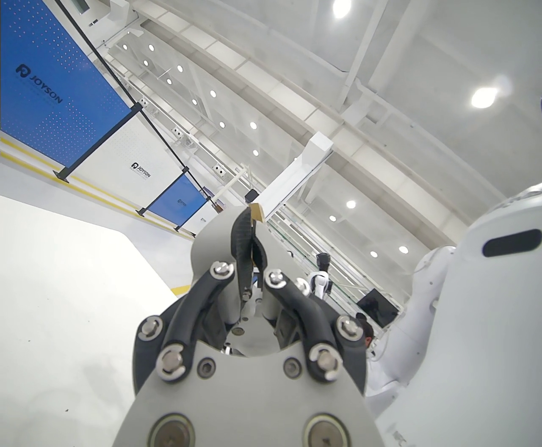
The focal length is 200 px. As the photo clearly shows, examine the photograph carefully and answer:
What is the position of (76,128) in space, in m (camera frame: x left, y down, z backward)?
(1.698, -0.923, -1.795)

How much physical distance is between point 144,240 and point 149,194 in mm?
954

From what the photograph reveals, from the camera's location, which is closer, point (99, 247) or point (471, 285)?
point (471, 285)

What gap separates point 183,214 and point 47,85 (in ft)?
10.540

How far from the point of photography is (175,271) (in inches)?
105.79

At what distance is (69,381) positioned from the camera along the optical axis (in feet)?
0.762

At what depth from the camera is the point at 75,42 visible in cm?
134.4

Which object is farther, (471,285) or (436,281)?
(436,281)

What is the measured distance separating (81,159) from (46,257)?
2365 millimetres

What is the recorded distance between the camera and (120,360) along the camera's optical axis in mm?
321

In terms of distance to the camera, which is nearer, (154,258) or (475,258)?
(475,258)

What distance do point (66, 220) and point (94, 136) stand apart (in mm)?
2108

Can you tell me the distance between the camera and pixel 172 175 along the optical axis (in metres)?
3.301

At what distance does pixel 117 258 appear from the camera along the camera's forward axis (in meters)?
0.551

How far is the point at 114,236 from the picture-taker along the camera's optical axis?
2.070 ft

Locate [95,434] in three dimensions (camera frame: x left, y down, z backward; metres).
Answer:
(0.189, 0.245, -0.206)

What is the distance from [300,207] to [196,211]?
15.062 feet

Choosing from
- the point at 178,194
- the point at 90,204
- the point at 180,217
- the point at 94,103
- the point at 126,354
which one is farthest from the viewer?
the point at 180,217

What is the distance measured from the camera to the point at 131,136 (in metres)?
2.290

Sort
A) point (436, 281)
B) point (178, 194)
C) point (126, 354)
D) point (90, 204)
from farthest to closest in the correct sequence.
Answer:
point (178, 194) > point (90, 204) > point (436, 281) > point (126, 354)

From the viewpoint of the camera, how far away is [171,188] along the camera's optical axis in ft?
11.608

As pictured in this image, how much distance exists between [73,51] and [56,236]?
6.320 ft

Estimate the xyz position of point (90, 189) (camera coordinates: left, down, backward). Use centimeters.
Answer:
(199.6, -44.8, -235.0)
